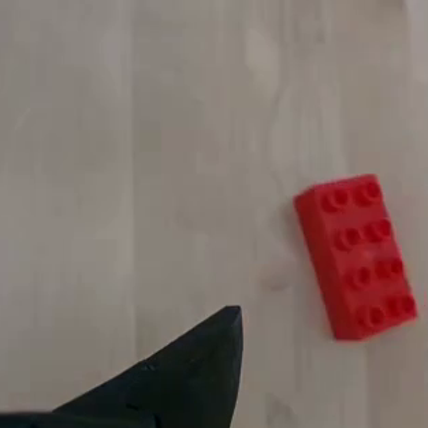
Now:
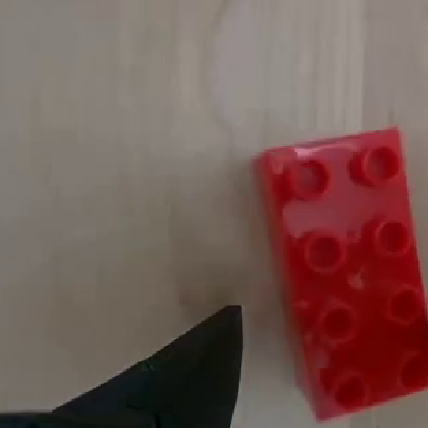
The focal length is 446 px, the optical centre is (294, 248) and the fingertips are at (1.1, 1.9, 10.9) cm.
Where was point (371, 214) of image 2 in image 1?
[369, 218]
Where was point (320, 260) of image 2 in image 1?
[348, 242]
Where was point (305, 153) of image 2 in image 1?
[330, 187]
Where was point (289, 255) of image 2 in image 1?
[329, 243]
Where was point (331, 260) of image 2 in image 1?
[353, 243]
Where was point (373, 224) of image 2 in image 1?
[372, 223]
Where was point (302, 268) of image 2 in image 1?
[337, 249]
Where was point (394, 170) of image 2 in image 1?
[380, 193]
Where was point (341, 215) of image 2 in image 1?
[355, 218]
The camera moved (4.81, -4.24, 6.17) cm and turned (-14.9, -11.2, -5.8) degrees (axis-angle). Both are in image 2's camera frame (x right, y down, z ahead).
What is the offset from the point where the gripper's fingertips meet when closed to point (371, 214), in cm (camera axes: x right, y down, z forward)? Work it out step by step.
Same point in image 1: (369, 218)
Lens distortion: small
With the camera's turn undone = (369, 218) rotated by (14.9, 11.2, 5.8) degrees = (479, 105)
Shift in y = 105 - 214 = -109 px
Pixels from centre = 105 - 248 = -143 px
Depth = (focal length · move down - pixels from centre · move ahead) / shift = (446 · (-4.24) - (-143) · 6.17) / (-109) = (-1891.04 - (-882.31)) / (-109) = -1008.73 / (-109) = 9.3 cm
Right of the camera = (x - centre x) · depth / focal length = (371 - 294) · 9.3 / 446 = 1.6 cm
Down from the camera = (y - centre y) · depth / focal length = (214 - 248) · 9.3 / 446 = -0.7 cm
Offset = (right, down, depth) - fingertips = (1.6, -0.7, 9.3) - (1.1, 1.9, 10.9) = (0.5, -2.6, -1.6) cm
Between the fingers? no
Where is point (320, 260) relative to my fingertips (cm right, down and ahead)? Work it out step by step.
Same point in image 1: (348, 242)
Lens distortion: small
With the camera's turn undone = (348, 242) rotated by (14.9, 11.2, 5.8) degrees = (451, 130)
Shift in x = 451 - 320 = 131 px
Pixels from centre = 451 - 294 = 157 px
Depth = (focal length · move right - pixels from centre · move ahead) / shift = (446 · 4.81 - 157 · 6.17) / 131 = (2145.26 - 968.69) / 131 = 1176.57 / 131 = 9.0 cm
Right of the camera = (x - centre x) · depth / focal length = (320 - 294) · 9.0 / 446 = 0.5 cm
Down from the camera = (y - centre y) · depth / focal length = (260 - 248) · 9.0 / 446 = 0.2 cm
Offset = (right, down, depth) - fingertips = (0.5, 0.2, 9.0) - (1.1, 1.9, 10.9) = (-0.6, -1.7, -1.9) cm
Between the fingers? no
